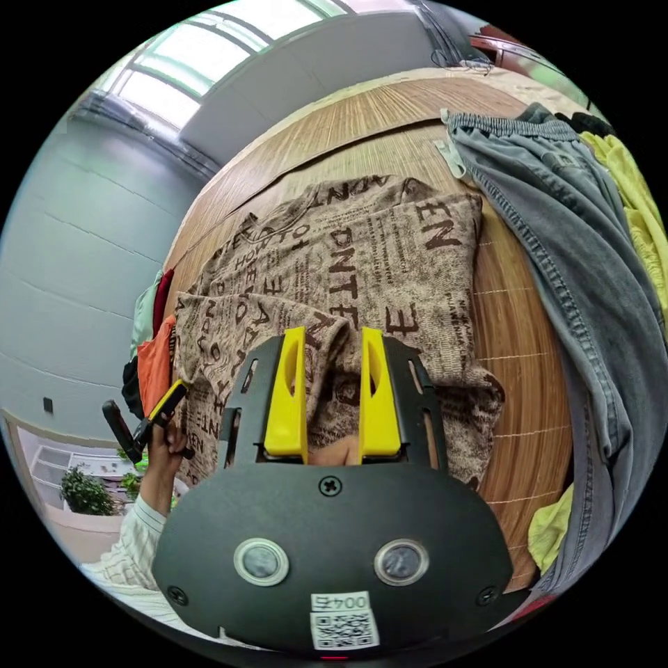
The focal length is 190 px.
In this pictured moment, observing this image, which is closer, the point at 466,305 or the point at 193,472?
the point at 466,305

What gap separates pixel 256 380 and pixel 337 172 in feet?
1.144

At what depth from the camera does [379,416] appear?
6.9 centimetres

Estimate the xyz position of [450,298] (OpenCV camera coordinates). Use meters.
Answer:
(0.084, -0.030, 0.127)

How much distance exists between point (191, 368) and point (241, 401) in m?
0.331

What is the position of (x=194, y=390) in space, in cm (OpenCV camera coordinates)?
(-28.5, 10.0, 32.3)

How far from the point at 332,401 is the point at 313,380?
1.11 inches

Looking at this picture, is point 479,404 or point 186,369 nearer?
point 479,404

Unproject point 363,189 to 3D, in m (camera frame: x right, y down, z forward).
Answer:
(0.036, -0.197, 0.209)

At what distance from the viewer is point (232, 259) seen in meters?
0.338

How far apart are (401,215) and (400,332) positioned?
122 millimetres

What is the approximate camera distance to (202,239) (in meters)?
0.498

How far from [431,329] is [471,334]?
0.030m

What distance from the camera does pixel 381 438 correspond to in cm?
6.2

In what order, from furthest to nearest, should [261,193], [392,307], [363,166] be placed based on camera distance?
[261,193], [363,166], [392,307]

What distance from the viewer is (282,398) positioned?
7.5 cm

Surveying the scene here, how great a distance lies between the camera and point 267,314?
0.722 ft

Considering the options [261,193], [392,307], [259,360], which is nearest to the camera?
[259,360]

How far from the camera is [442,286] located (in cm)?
13.3

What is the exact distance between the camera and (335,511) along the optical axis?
3.9 centimetres

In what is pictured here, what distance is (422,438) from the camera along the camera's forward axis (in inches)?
2.42

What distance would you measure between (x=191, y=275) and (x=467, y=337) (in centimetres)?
65.8

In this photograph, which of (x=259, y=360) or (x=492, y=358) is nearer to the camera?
(x=259, y=360)
